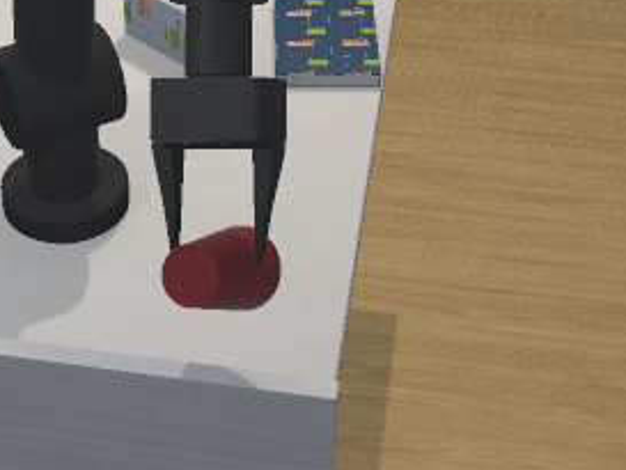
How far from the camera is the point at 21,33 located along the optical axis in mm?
1418

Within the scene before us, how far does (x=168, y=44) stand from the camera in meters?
1.811

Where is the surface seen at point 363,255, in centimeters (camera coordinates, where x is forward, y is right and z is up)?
(257.2, 8.3, -3.4)

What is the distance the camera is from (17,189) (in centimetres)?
157.8

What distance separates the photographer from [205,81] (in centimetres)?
120.6

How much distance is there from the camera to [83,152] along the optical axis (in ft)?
5.031

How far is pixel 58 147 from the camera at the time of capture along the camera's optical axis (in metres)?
1.514

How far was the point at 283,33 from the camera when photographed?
6.029 ft

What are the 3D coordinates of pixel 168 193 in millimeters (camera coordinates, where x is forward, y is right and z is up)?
(1248, -119, 34)

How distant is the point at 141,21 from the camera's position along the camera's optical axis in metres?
1.827
